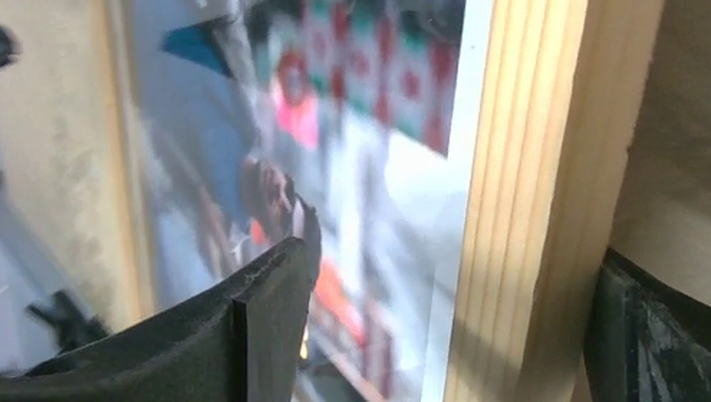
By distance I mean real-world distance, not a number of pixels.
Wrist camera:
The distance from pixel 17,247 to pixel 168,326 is 0.680m.
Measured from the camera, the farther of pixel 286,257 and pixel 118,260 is pixel 118,260.
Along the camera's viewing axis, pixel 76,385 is 0.066m out.
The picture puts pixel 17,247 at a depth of 0.697m.
